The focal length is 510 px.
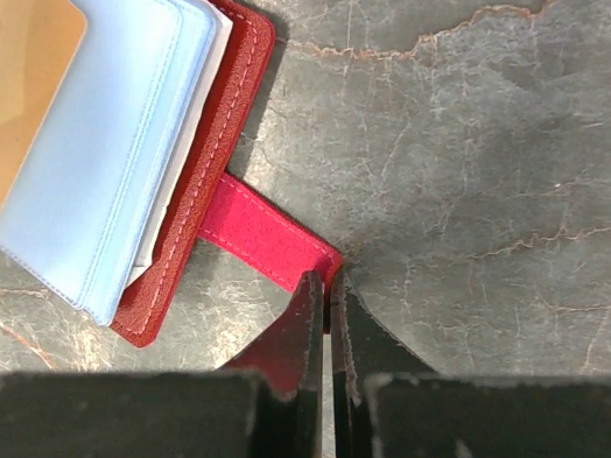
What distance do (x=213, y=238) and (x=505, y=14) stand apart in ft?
0.329

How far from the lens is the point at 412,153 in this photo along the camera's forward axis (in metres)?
0.132

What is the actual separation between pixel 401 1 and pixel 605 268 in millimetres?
86

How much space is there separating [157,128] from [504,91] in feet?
0.283

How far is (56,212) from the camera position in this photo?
0.493 feet

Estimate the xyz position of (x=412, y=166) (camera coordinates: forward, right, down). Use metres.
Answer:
(0.133, 0.029, -0.017)

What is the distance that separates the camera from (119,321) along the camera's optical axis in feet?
0.526

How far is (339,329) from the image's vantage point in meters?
0.101

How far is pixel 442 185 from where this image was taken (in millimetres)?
133

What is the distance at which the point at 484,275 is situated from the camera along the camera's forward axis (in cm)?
13.9

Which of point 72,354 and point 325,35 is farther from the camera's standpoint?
point 72,354

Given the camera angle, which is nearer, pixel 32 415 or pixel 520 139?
pixel 32 415

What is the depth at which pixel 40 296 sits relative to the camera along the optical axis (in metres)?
0.192

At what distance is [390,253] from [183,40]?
7.8 cm

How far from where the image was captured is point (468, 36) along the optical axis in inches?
4.61

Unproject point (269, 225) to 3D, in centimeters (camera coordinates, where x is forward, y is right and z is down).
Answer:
(15.0, -1.0, -0.1)

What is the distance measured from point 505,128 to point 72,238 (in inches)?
4.87

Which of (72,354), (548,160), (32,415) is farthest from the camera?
(72,354)

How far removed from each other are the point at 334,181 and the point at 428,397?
111 millimetres

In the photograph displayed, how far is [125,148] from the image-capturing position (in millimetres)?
134

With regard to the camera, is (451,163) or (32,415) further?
(451,163)

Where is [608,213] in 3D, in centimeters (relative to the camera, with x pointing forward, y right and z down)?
(12.3, 7.7, -0.4)

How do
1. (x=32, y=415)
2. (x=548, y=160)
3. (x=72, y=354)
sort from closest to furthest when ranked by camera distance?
(x=32, y=415) < (x=548, y=160) < (x=72, y=354)
